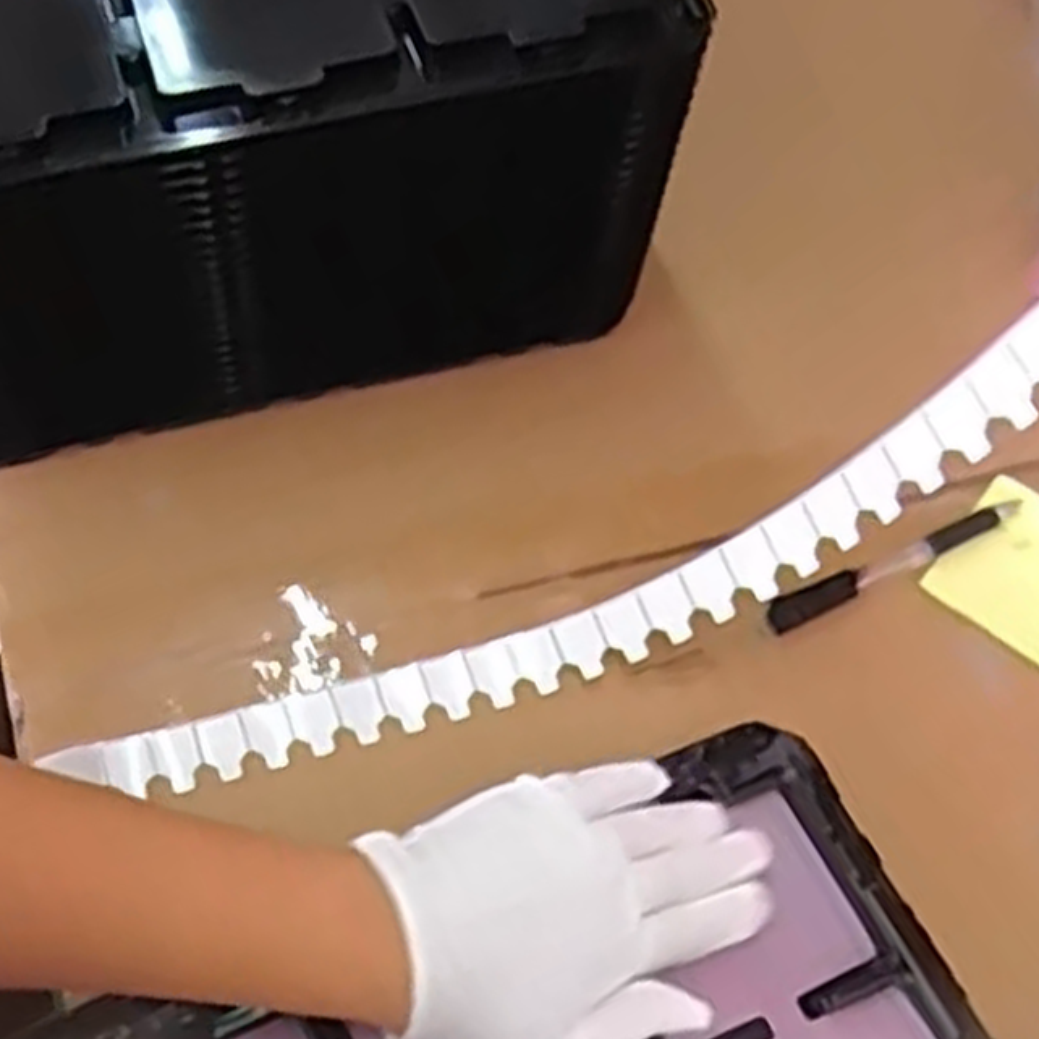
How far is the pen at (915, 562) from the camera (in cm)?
58.6
